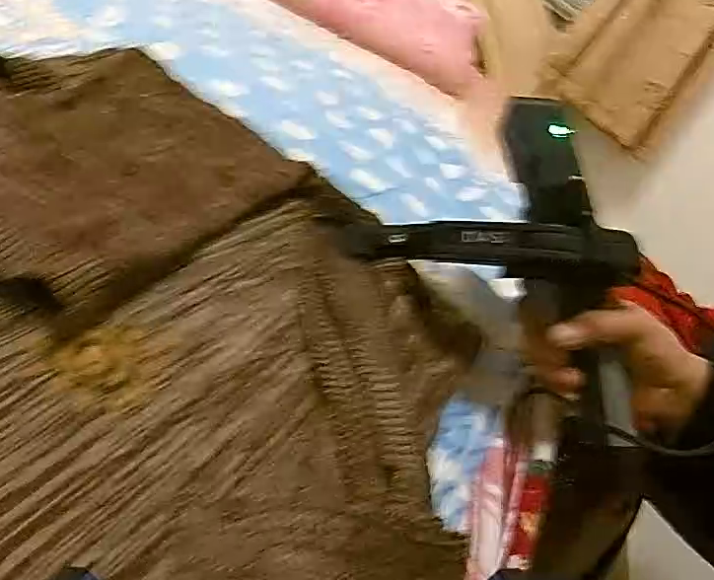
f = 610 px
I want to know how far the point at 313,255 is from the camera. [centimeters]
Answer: 34.1 cm
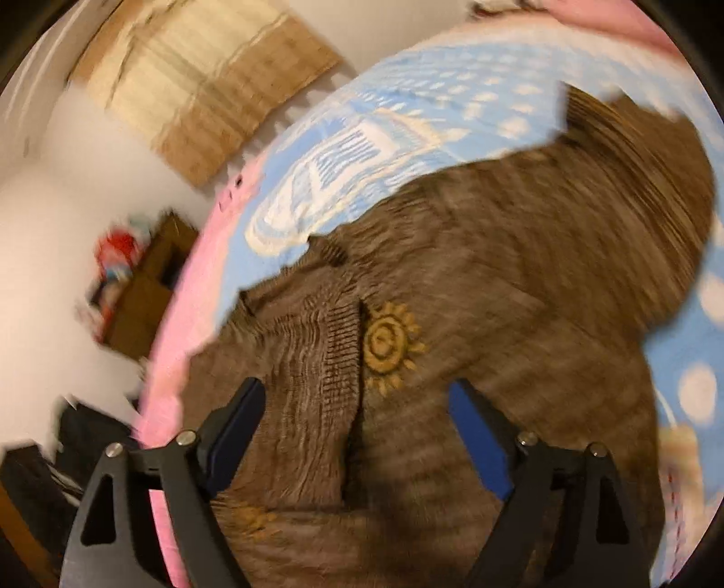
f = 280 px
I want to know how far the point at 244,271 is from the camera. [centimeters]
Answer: 41.5 cm
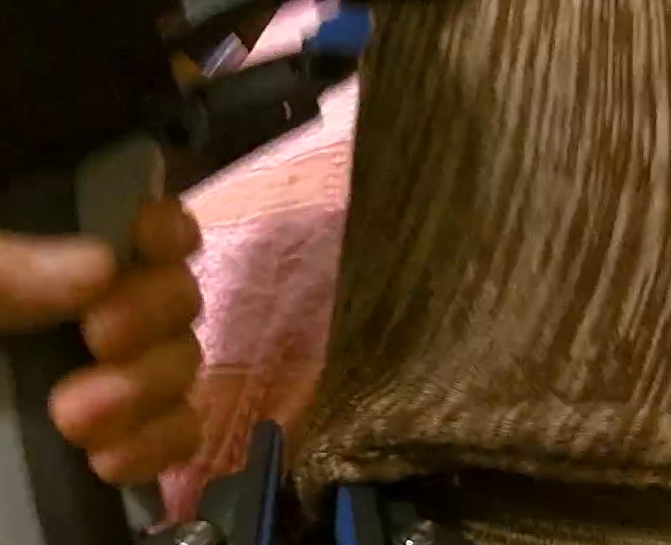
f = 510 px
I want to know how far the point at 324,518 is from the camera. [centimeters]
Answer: 9.6 cm
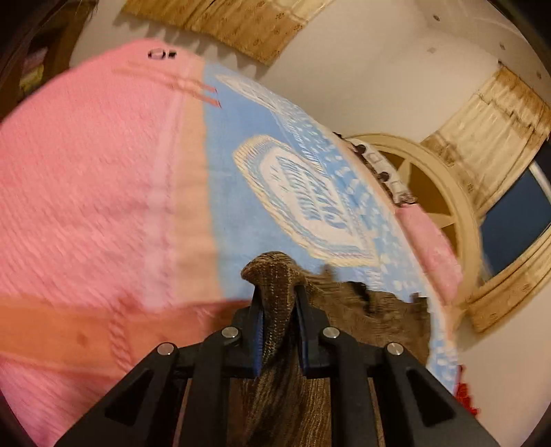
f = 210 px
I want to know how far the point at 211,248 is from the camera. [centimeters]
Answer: 18.0 cm
